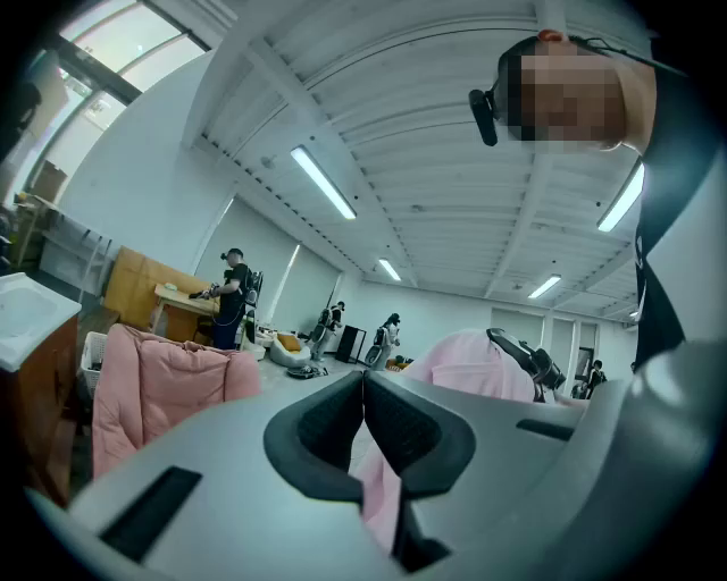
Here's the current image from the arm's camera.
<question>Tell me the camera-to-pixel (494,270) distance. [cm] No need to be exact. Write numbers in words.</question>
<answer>three hundred eighteen centimetres</answer>
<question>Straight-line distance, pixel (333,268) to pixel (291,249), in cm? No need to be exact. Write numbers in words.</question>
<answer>one hundred fifty-five centimetres</answer>
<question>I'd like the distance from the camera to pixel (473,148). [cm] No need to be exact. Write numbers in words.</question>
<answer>one hundred twenty centimetres</answer>
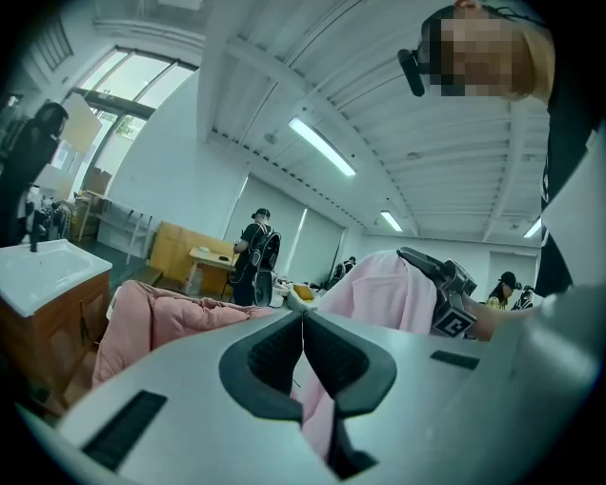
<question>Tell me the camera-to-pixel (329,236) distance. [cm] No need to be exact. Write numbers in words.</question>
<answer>four hundred fifty-nine centimetres</answer>
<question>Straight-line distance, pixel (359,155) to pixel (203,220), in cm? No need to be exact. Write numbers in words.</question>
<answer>three hundred centimetres</answer>
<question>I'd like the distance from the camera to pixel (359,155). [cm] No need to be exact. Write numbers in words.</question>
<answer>two hundred four centimetres</answer>
